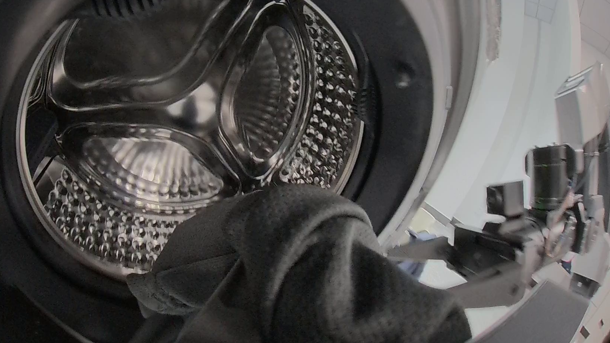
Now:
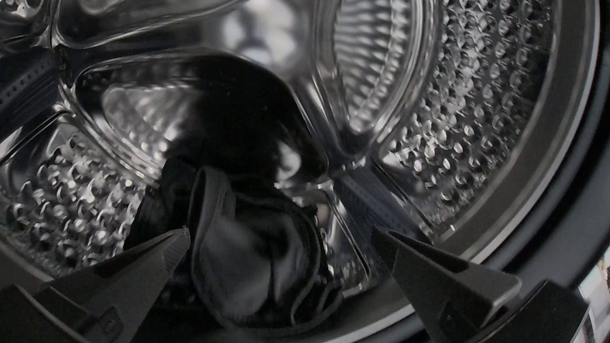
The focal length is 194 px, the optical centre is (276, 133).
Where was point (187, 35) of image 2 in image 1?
[144, 112]
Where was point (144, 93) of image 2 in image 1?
[114, 142]
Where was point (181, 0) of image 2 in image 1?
[140, 93]
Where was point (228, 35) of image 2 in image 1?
[169, 113]
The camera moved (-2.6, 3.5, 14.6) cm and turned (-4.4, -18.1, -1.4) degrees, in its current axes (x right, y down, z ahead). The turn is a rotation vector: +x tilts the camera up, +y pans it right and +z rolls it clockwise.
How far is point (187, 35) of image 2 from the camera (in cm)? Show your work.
Same point in image 1: (144, 112)
Lens distortion: too large to triangulate
Depth by eye ≈ 16.1 cm
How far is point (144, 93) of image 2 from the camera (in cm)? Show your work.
Same point in image 1: (114, 142)
Lens distortion: too large to triangulate
Depth by eye ≈ 19.2 cm
